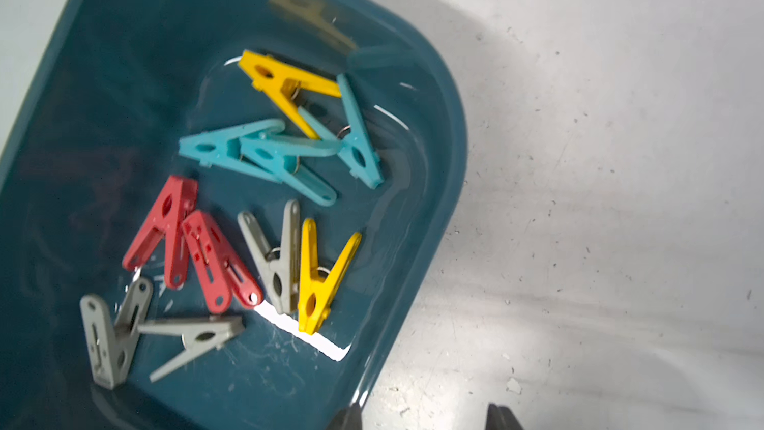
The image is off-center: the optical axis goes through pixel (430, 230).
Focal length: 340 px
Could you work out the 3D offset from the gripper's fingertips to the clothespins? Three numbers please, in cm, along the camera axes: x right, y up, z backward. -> (-11.1, 3.9, -8.4)
